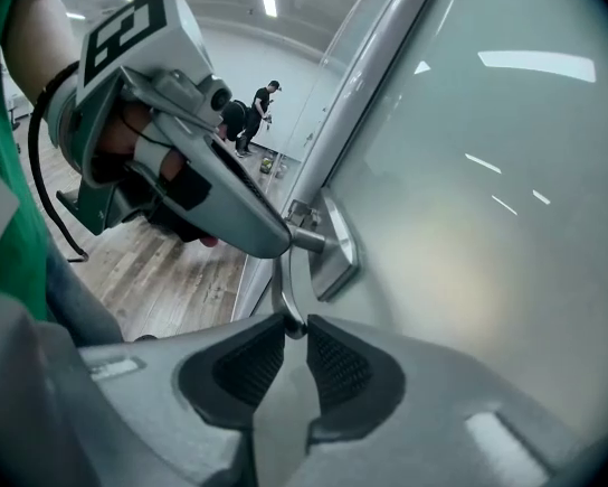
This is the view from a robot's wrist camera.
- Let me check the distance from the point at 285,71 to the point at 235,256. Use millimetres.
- 4314 mm
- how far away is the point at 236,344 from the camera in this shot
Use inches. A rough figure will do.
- 3 in.
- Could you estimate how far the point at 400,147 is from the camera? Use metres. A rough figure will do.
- Depth: 0.14 m.
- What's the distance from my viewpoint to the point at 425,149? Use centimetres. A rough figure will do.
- 11 cm or so.
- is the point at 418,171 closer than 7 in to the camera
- yes
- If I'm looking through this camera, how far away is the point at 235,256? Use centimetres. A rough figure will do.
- Looks like 133 cm.
